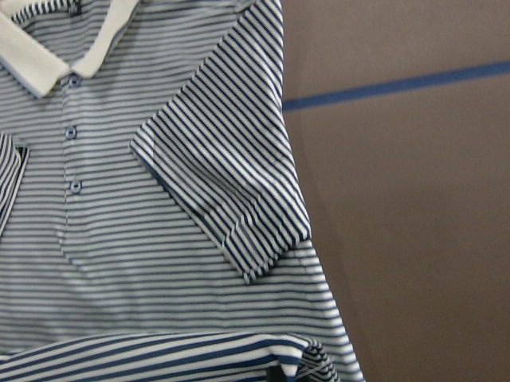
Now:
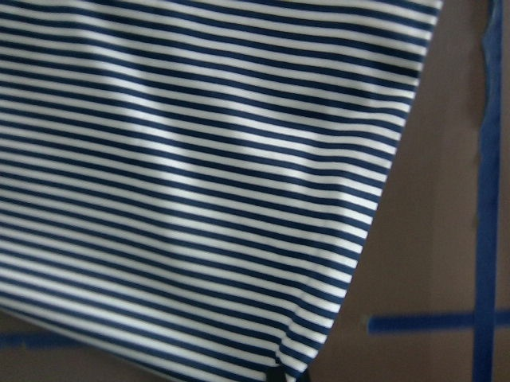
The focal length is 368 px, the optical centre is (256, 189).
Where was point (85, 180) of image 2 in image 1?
out of view
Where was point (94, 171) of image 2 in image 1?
out of view
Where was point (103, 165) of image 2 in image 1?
out of view
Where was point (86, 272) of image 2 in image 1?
out of view
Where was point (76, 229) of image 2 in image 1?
out of view
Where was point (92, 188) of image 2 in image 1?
out of view
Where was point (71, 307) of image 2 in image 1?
out of view
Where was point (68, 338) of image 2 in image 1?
out of view
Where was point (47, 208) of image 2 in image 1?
out of view
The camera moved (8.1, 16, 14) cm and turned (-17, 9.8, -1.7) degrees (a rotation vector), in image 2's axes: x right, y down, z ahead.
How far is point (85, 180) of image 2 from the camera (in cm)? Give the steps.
Same point in image 1: out of view, so can't triangulate
Depth by eye ≈ 20.4 cm
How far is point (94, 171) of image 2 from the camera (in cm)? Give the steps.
Same point in image 1: out of view, so can't triangulate
Depth by eye ≈ 20.4 cm
